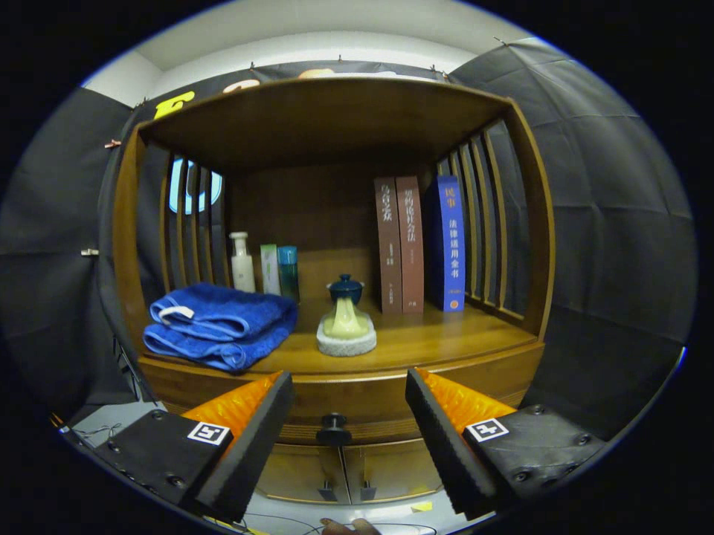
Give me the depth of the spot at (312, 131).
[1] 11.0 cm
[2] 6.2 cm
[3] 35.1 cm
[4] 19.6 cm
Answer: 3
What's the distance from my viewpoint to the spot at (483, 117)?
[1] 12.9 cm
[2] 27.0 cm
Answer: 2
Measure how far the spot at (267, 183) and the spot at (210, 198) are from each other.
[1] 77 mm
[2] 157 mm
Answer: 2
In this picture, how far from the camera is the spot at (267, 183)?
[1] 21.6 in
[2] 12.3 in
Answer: 1
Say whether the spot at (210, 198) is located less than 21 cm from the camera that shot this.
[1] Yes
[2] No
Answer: 2
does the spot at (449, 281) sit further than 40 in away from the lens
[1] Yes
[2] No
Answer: 2
